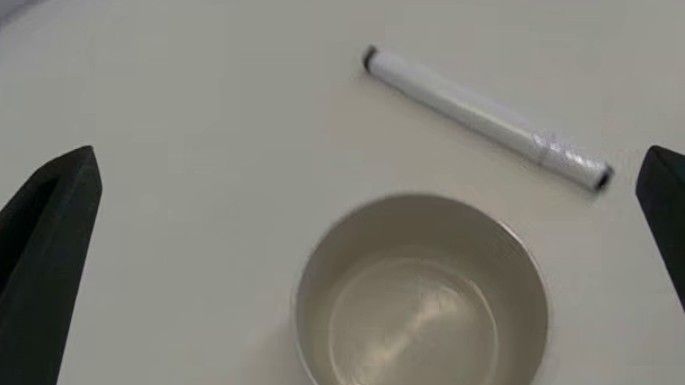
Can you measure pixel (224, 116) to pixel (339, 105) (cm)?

About 6.8 cm

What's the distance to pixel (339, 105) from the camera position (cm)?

About 42.9 cm

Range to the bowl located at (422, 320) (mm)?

About 367 mm

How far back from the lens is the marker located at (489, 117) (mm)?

About 410 mm

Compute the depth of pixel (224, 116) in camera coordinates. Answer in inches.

About 16.9 in

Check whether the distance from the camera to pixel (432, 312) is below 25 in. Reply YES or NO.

YES

